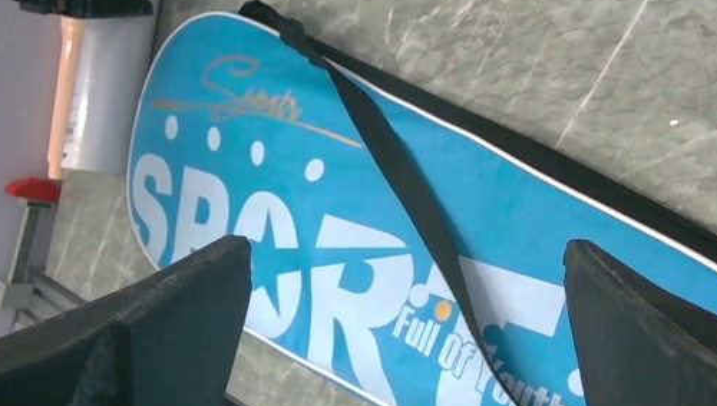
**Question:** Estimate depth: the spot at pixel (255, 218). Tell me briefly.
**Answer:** Somewhere near 471 mm.

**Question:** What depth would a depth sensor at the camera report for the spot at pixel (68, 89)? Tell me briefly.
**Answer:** I'd say 796 mm.

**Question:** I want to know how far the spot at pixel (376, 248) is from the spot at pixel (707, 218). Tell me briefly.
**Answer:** The distance is about 186 mm.

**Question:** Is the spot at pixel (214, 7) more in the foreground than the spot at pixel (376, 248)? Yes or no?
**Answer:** no

